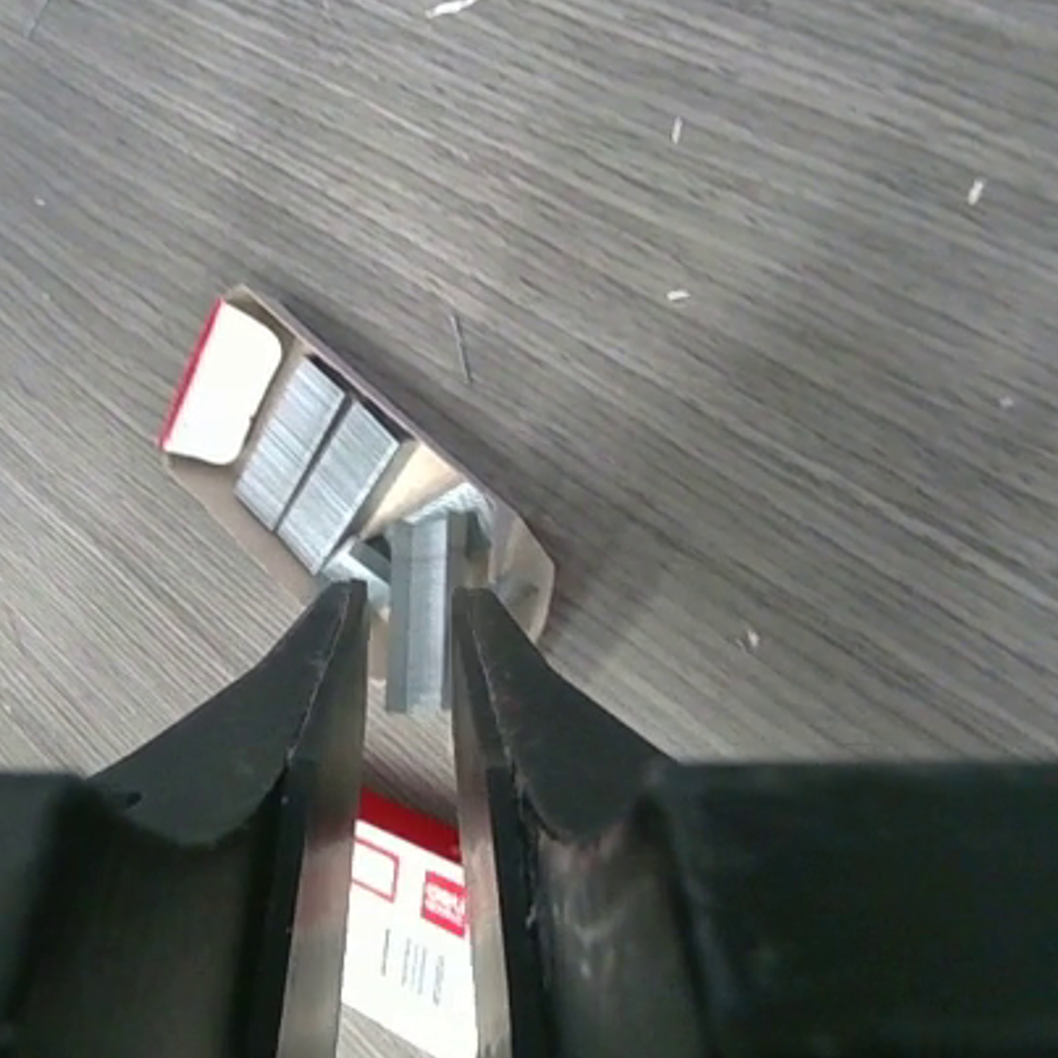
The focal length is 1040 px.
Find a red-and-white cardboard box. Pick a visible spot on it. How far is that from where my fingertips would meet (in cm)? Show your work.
Where the fingertips would meet: pixel (406, 608), depth ≈ 14.9 cm
Red-and-white cardboard box: pixel (410, 930), depth ≈ 18.4 cm
Forward = object depth − fingertip depth = 18.4 − 14.9 = 3.5 cm
Right of the fingertips ≈ 0.0 cm
Down from the fingertips ≈ 6.2 cm
Straight-line distance = √(forward² + right² + down²) = √(3.5² + 0.0² + 6.2²) = 7.1 cm
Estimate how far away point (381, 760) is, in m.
0.205
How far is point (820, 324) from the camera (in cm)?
14.7
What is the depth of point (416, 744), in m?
0.200
